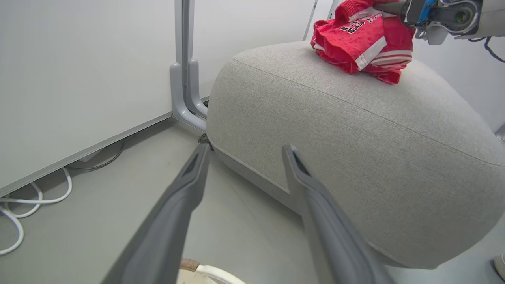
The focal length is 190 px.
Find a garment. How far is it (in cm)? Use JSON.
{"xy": [361, 40], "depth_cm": 32.6}
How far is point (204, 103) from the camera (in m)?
0.775
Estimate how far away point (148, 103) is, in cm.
56.4
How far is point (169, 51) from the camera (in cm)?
54.7
